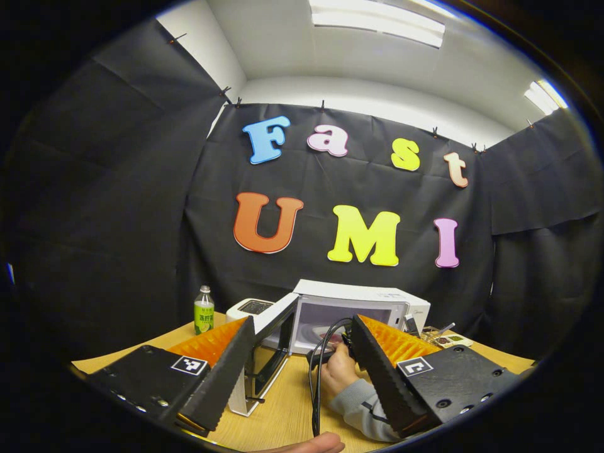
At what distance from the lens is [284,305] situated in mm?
411

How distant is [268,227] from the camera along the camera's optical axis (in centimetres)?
91.1

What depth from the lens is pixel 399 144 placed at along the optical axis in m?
1.007

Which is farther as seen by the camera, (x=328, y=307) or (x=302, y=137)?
(x=302, y=137)

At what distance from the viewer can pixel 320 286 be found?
0.662 metres

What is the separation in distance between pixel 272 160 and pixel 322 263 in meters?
0.638

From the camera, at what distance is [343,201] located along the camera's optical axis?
95.3 centimetres

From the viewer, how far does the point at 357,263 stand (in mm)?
879

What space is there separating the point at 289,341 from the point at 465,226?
112.1 centimetres

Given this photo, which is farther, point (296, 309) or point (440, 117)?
point (440, 117)

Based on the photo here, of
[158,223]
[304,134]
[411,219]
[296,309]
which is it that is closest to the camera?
[296,309]

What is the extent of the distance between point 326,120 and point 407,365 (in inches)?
49.66

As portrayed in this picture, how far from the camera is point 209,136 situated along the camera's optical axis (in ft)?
3.149

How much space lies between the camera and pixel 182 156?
79.9cm

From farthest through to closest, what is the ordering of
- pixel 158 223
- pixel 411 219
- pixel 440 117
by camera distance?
pixel 440 117
pixel 411 219
pixel 158 223

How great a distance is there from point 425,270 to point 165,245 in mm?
1256

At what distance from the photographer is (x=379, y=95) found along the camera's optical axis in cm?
120.7

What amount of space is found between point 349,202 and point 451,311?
0.904 meters

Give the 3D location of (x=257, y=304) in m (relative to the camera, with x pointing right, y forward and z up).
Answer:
(-0.142, 0.572, -0.273)

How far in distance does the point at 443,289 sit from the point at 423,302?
0.540 meters

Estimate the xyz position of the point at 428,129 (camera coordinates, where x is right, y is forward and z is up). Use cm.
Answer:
(89.7, 107.3, 79.6)

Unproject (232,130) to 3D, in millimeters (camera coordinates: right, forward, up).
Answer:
(-410, 1002, 634)

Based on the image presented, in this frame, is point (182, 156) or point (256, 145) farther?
point (256, 145)
